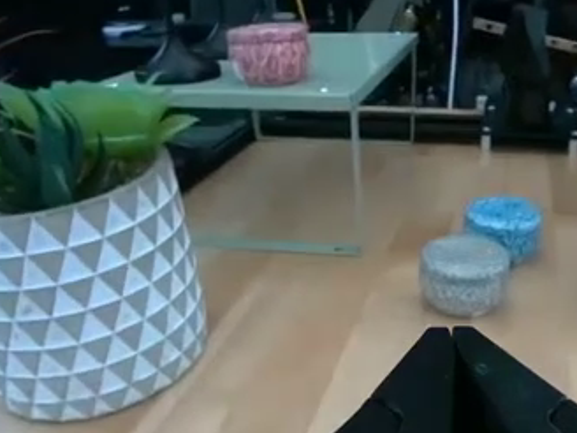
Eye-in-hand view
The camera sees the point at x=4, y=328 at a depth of 0.301 m.
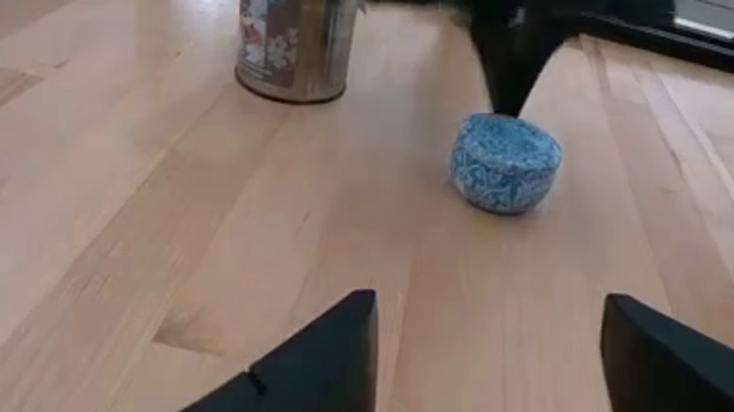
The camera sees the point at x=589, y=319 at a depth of 0.301 m.
